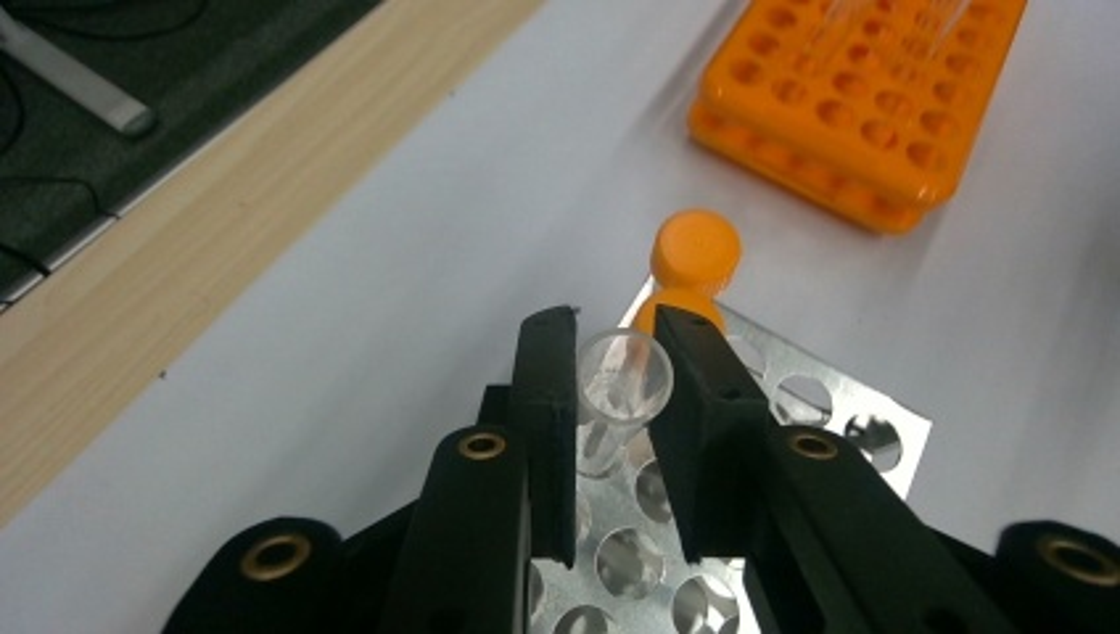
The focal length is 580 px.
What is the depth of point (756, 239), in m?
0.290
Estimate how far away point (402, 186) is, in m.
0.291
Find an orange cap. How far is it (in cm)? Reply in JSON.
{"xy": [693, 257], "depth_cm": 13.8}
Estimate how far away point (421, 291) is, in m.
0.268
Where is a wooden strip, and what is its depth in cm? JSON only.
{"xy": [99, 328], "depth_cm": 27.6}
